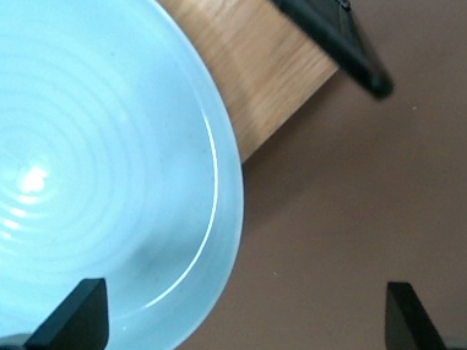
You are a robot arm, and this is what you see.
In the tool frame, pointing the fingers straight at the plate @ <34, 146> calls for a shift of 9 cm to the left and 5 cm up.
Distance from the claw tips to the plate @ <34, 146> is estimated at 10 cm.
